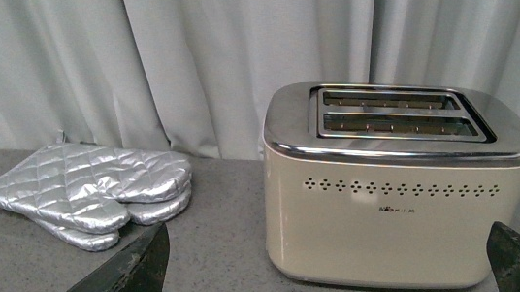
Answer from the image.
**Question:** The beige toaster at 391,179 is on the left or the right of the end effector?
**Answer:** right

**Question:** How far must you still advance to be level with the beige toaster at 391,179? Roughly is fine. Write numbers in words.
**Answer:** twenty centimetres

